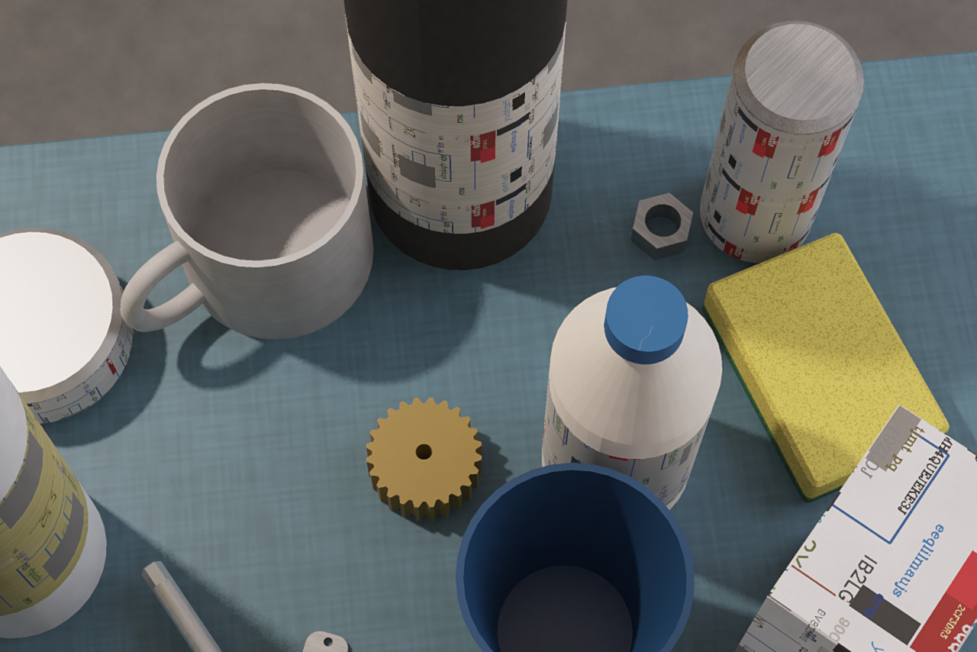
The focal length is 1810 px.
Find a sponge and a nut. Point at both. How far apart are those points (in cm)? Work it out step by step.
Sponge: pixel (817, 359), depth ≈ 80.4 cm
Nut: pixel (669, 211), depth ≈ 85.3 cm
Difference in the image plane ≈ 9.2 cm
Depth difference = 85.3 - 80.4 = 4.9 cm
Distance = √(difference in the image plane² + depth difference²) = √(9.2² + 4.9²) = 10.4 cm
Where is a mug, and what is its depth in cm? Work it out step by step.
Pixel: (257, 207)
Edges: (243, 334), (258, 83)
Apparent span = √((258 - 243)² + (334 - 83)²) = 251 px
True span ≈ 11.6 cm
Distance = focal length · true span / apparent span = 1810 · 11.6 / 251 = 83.6 cm
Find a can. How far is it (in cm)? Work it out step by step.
Pixel: (779, 139)
Edges: (720, 124), (836, 160)
Apparent span = √((836 - 720)² + (160 - 124)²) = 121 px
True span ≈ 5.1 cm
Distance = focal length · true span / apparent span = 1810 · 5.1 / 121 = 76.3 cm
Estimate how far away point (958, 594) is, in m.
0.623
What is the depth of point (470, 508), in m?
0.804
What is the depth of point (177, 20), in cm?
169.1
